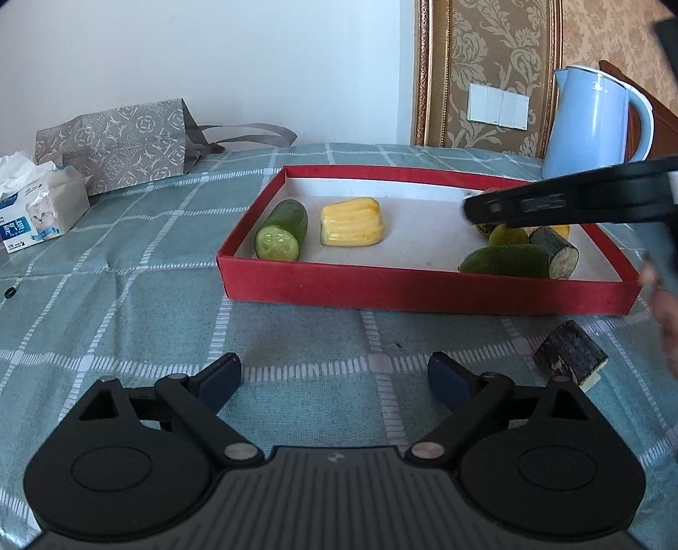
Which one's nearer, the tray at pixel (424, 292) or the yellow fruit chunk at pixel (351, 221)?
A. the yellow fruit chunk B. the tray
B
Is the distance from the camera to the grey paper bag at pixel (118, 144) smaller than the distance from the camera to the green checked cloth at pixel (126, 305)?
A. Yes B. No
B
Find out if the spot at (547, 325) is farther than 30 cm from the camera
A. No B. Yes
A
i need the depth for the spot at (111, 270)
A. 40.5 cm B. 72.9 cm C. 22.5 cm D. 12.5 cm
C
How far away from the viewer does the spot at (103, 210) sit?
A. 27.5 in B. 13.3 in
B
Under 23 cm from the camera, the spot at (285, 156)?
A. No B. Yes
A
